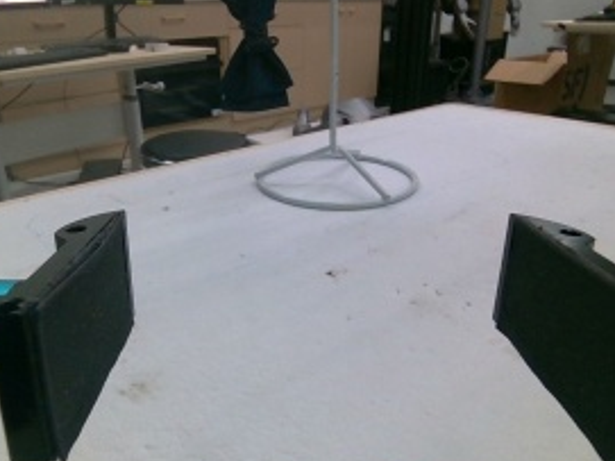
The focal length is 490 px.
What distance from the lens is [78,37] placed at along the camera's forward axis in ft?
7.286

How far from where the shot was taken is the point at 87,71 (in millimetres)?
1338

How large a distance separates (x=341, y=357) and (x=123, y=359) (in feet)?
0.313

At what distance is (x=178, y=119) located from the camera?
9.656 feet

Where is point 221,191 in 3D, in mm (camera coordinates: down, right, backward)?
(-32, -72, -405)

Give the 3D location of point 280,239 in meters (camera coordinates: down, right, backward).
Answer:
(0.006, -0.019, -0.324)

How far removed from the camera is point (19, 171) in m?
2.328

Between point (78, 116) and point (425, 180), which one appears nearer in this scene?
point (425, 180)

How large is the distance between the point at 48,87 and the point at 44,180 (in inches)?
19.06

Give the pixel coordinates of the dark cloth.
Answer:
(255, 23)

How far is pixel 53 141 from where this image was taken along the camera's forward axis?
1.764 m

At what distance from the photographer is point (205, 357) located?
0.703 feet

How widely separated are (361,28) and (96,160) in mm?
2199

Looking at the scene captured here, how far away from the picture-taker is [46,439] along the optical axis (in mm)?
66

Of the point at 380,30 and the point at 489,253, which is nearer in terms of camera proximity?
the point at 489,253

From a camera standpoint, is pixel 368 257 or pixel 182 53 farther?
pixel 182 53

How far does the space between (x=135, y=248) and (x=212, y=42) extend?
111.32 inches

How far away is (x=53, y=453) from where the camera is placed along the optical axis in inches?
2.63
